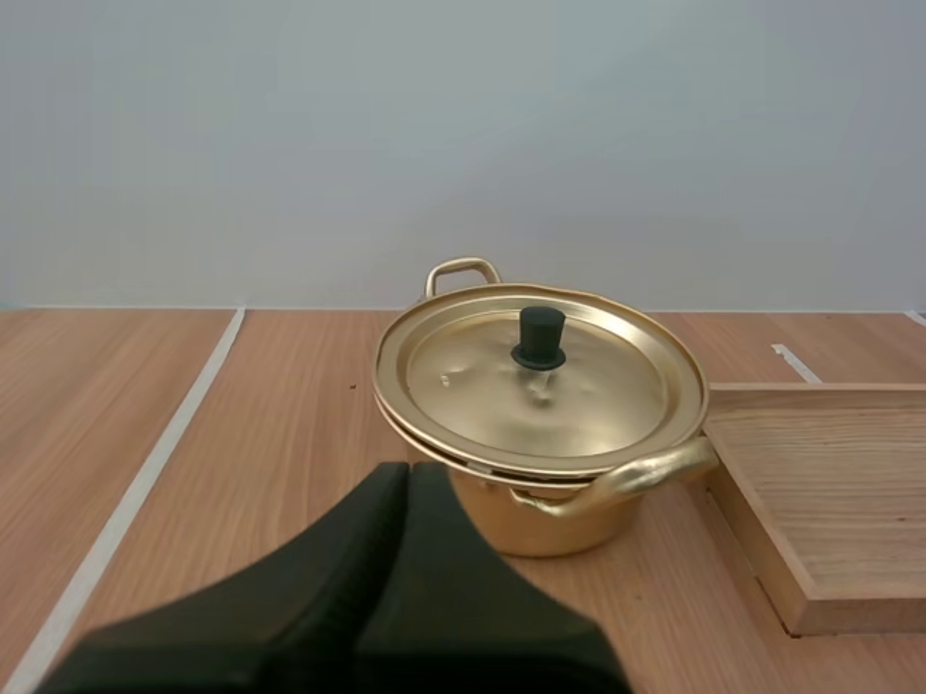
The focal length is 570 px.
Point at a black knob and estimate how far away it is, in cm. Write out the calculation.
Location: (538, 353)
Edge pixels: (538, 307), (538, 370)
Size in the image = 370 - 307 = 63 px
True size ≈ 3.2 cm
Depth = focal length * true size / size in the image = 570 * 3.2 / 63 = 29.0 cm
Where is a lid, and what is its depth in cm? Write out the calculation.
Location: (523, 379)
Edge pixels: (384, 333), (697, 430)
Size in the image = sqrt((697 - 384)^2 + (430 - 333)^2) = 328 px
True size ≈ 16.6 cm
Depth = focal length * true size / size in the image = 570 * 16.6 / 328 = 28.8 cm
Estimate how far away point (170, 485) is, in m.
0.306
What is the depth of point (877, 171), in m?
0.456
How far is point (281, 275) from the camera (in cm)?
47.2
